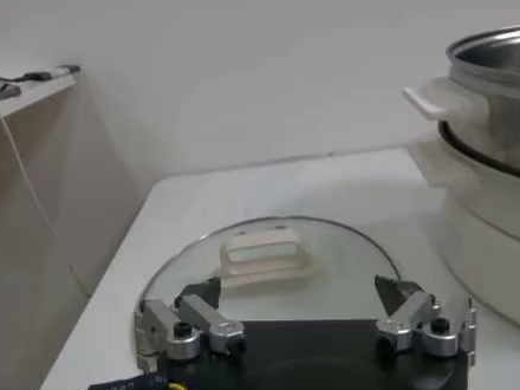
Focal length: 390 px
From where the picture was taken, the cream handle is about 0.414 m away.
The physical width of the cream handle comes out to 0.054 m.
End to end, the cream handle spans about 0.092 m.
